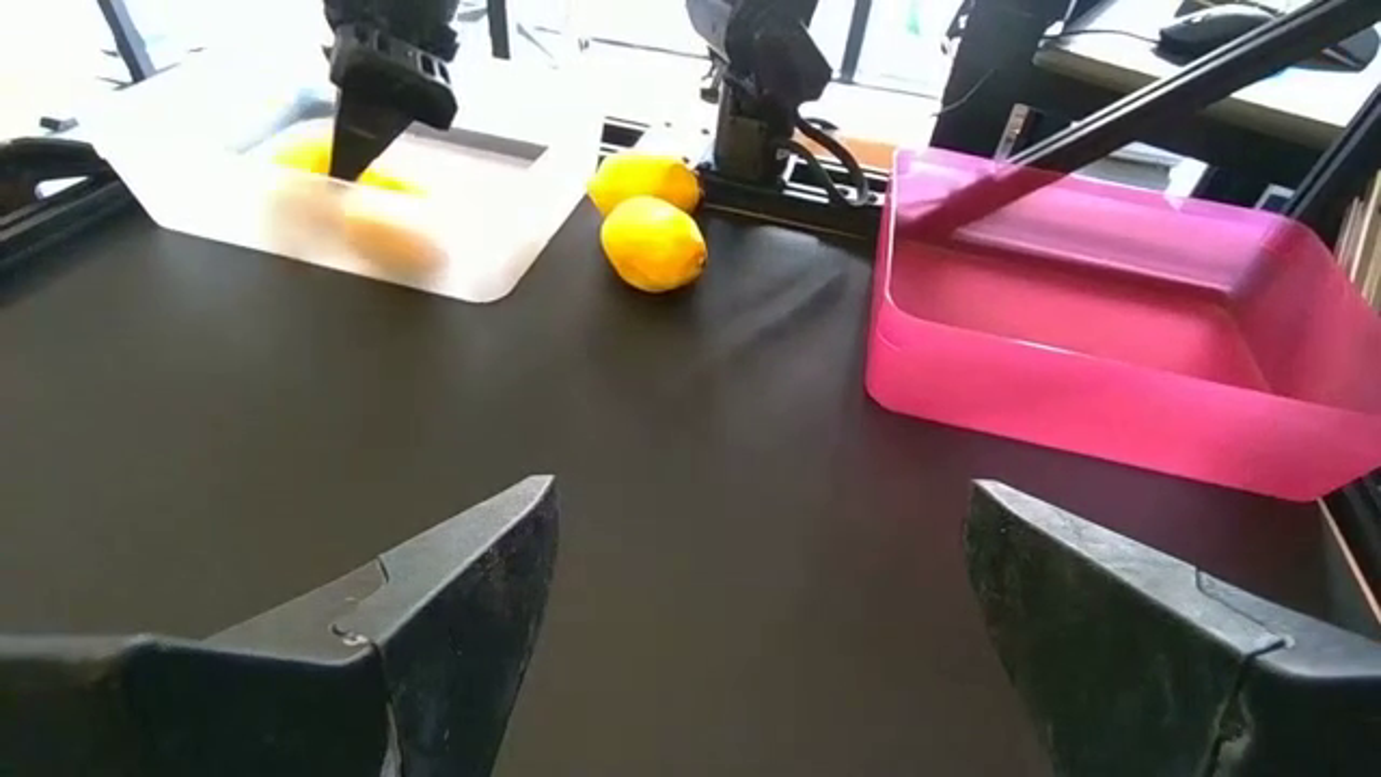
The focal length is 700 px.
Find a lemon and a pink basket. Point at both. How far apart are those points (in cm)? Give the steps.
Lemon: at (650, 236), depth ~ 39.4 cm
Pink basket: at (1133, 326), depth ~ 44.2 cm
Difference in the image plane ~ 30.8 cm
Depth difference = 44.2 - 39.4 = 4.8 cm
Straight-line distance = sqrt(difference in the image plane**2 + depth difference**2) = sqrt(30.8**2 + 4.8**2) = 31.2 cm
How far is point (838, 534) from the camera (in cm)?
31.0
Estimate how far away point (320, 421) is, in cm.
32.8
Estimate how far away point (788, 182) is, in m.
0.502
